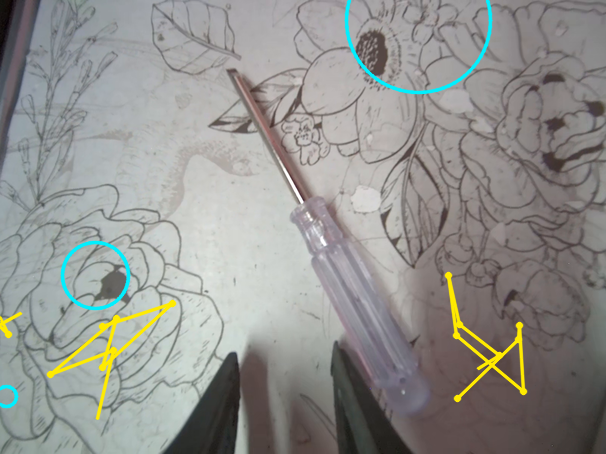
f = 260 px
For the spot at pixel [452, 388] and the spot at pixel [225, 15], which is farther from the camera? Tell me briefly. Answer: Farther: the spot at pixel [225, 15]
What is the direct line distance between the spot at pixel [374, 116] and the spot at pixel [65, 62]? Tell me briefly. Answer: It comes to 16.5 cm.
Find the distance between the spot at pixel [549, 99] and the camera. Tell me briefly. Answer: Close to 11.5 cm.
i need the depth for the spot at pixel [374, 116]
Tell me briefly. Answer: Around 11.6 cm.
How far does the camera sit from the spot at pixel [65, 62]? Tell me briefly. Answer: Around 12.7 cm.
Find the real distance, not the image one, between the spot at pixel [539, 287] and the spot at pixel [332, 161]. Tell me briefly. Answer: Straight line: 9.0 cm.
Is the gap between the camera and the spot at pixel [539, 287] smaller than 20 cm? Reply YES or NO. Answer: YES
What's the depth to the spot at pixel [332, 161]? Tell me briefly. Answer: Depth: 11.3 cm.
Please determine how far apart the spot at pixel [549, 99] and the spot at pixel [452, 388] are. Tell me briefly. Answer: Just about 11.7 cm.
